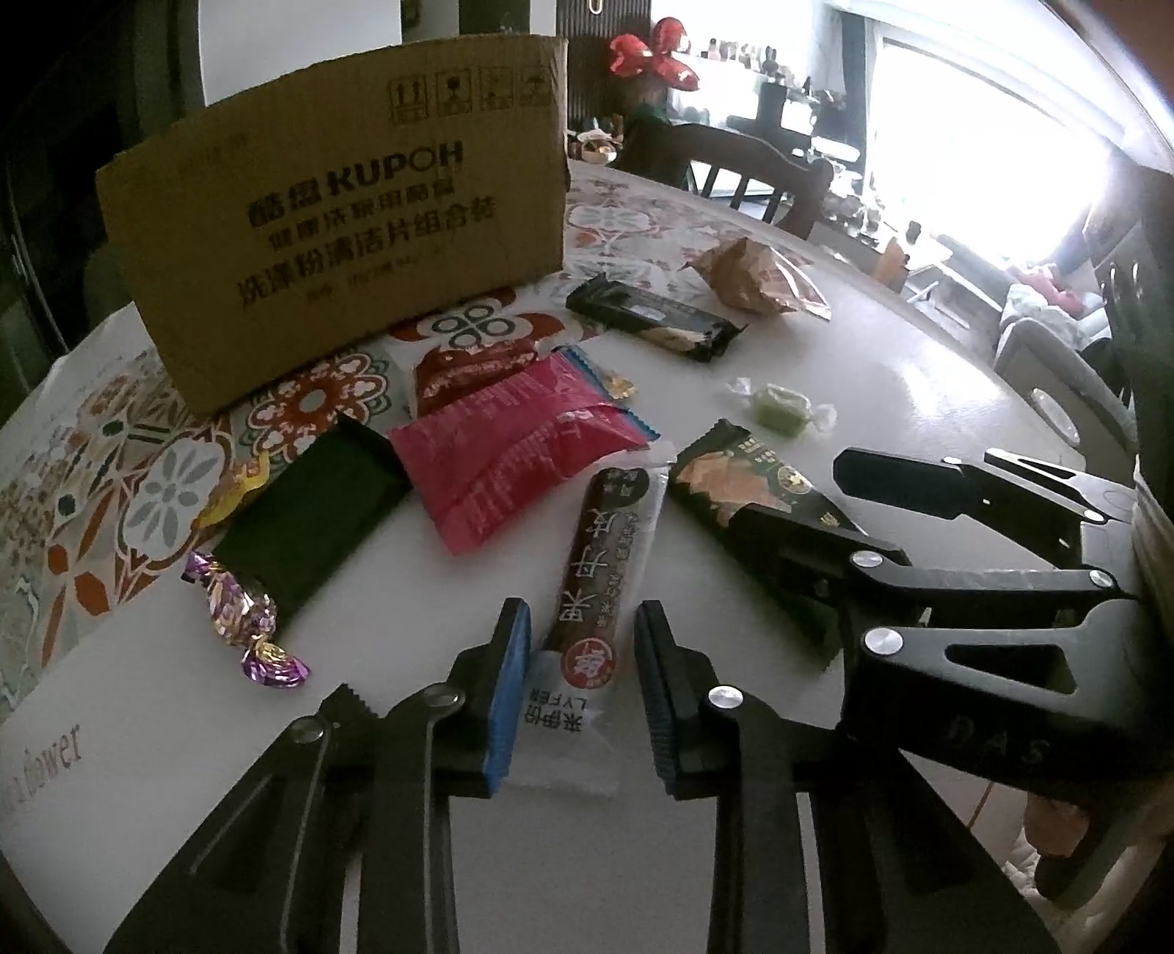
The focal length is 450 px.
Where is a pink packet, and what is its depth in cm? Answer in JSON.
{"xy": [478, 459], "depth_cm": 13.8}
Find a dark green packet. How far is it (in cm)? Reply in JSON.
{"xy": [312, 518], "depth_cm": 13.6}
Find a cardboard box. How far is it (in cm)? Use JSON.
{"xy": [348, 197], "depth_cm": 14.7}
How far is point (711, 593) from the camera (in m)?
0.13
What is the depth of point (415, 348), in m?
0.21
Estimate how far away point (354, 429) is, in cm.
15.5
